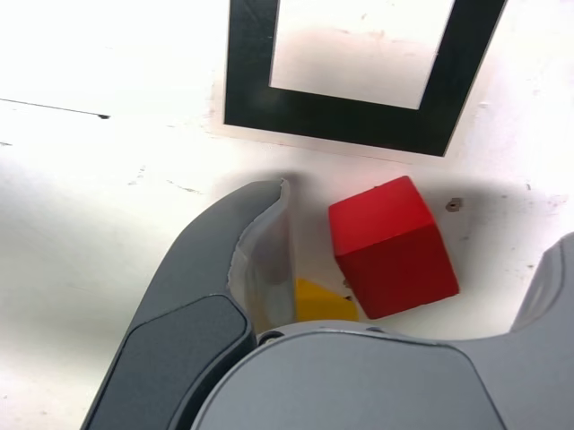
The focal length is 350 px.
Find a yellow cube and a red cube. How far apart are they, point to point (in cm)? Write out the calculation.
Yellow cube: at (319, 303), depth ≈ 19.4 cm
Red cube: at (391, 247), depth ≈ 13.0 cm
Difference across the image ≈ 4.2 cm
Depth difference = 19.4 − 13.0 = 6.4 cm
Straight-line distance = √(difference across the image² + depth difference²) = √(4.2² + 6.4²) = 7.7 cm
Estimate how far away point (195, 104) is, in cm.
14.6
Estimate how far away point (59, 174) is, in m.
0.167
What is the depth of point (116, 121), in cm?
15.2
